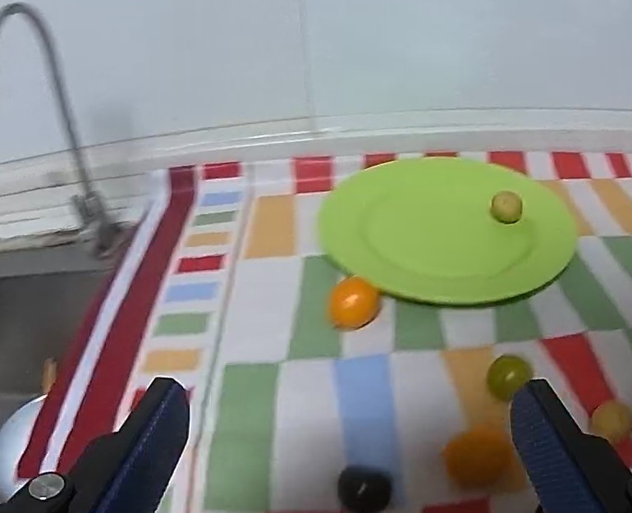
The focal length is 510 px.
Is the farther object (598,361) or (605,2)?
(605,2)

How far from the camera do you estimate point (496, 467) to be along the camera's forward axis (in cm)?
22.4

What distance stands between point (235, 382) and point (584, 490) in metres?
0.264

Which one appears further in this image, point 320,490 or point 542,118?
point 542,118

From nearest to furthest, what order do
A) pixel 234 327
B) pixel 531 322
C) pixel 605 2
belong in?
pixel 531 322, pixel 234 327, pixel 605 2

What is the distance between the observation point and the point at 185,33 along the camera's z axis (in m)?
0.454

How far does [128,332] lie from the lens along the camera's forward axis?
358mm

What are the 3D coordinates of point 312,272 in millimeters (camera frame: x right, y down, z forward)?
(-3, 12, 399)

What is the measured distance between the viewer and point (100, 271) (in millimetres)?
454

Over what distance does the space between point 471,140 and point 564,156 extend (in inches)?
4.38

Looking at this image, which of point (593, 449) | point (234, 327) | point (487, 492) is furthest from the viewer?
point (234, 327)

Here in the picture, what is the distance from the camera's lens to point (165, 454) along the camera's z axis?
9.7 cm

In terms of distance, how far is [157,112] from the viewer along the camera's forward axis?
0.503 meters

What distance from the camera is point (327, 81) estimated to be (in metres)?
0.487

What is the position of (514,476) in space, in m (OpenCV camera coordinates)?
(0.104, 0.118, 0.236)

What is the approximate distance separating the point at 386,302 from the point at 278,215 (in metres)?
0.160

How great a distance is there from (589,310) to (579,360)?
0.054 m

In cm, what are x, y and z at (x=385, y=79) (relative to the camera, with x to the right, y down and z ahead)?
(6.9, -18.0, 48.6)

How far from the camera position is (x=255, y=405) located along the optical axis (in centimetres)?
29.5

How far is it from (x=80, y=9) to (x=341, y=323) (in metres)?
0.406

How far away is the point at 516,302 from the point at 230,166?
1.049ft

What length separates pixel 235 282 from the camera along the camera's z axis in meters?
0.395
